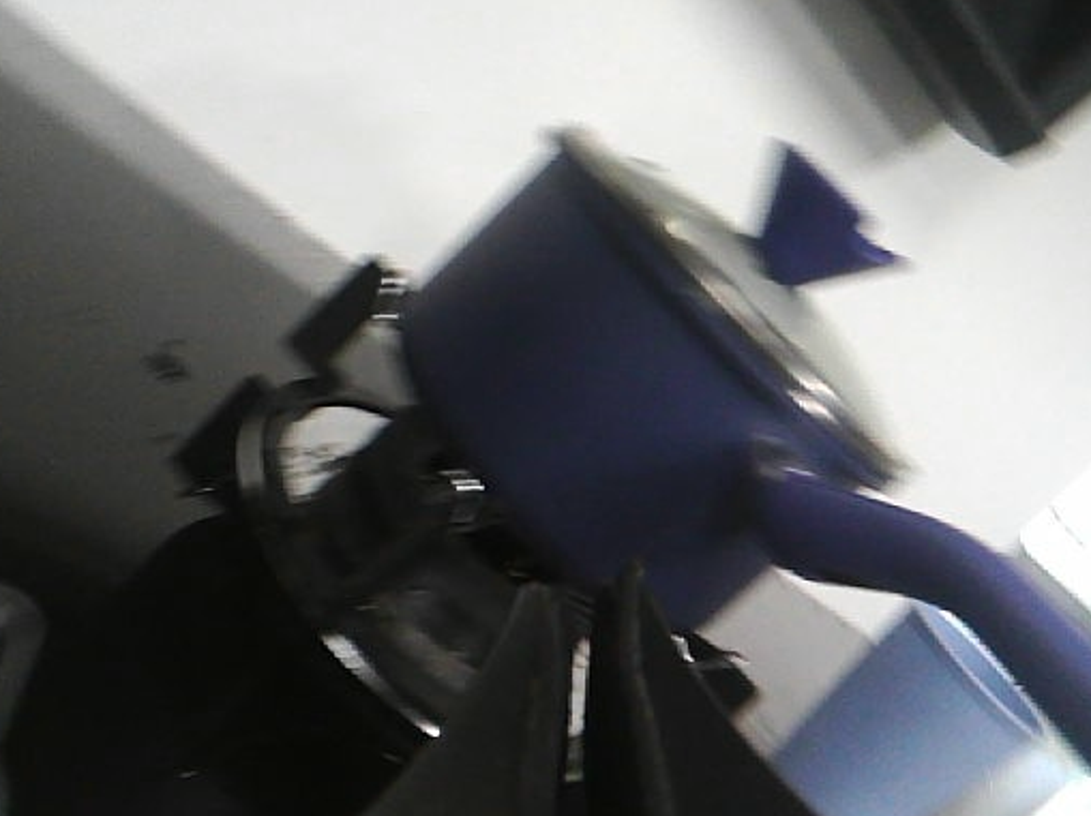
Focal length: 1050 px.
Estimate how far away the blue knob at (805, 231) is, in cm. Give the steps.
Physical size: about 3.6 cm
Opposite edges: (764, 267), (845, 197)
Size in the image = sqrt((845 - 764)^2 + (267 - 197)^2) = 107 px
Distance = focal length * physical size / size in the image = 1050 * 3.6 / 107 = 35.3 cm
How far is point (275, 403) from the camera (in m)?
0.387
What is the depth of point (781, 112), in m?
0.642
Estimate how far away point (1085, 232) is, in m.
0.746
